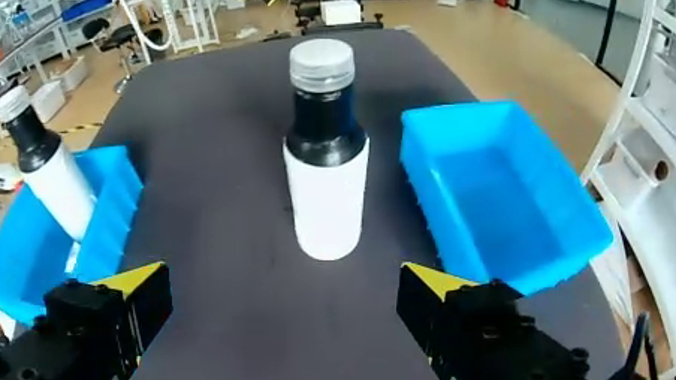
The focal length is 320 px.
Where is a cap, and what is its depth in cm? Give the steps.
Position in the image: (320, 63)
Endpoints: (290, 65), (353, 65)
Size in the image = 353 - 290 = 63 px
Real size ~ 3.8 cm
Distance = focal length * real size / size in the image = 320 * 3.8 / 63 = 19.3 cm
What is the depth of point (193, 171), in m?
0.406
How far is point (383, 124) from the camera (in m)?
0.442
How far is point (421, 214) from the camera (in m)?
0.319
